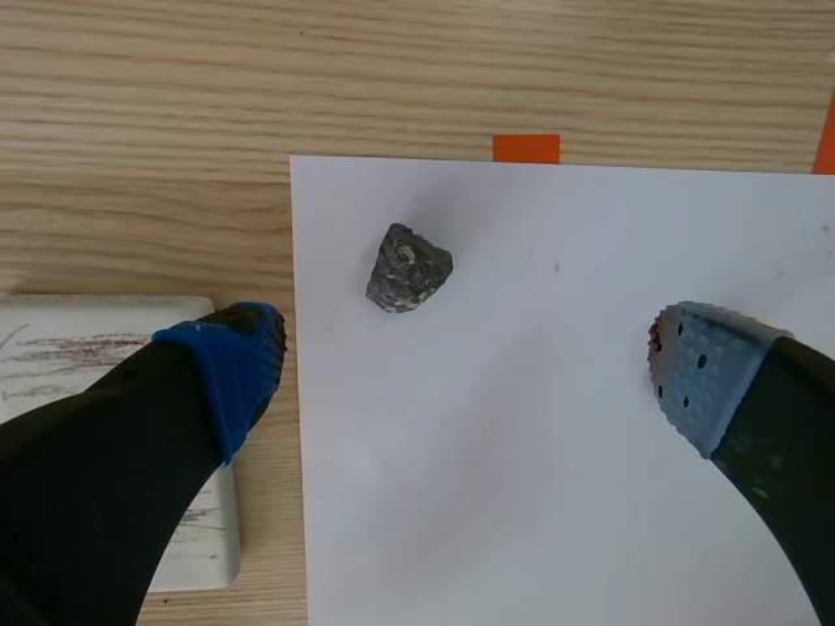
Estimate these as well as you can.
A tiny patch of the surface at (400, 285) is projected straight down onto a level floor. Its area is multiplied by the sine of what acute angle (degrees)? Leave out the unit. 65
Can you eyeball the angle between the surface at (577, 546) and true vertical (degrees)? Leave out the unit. 90
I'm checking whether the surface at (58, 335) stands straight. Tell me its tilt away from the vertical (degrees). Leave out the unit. 87
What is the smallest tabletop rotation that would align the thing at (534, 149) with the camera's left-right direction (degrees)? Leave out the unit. 1
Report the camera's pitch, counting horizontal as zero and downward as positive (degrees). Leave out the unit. 72
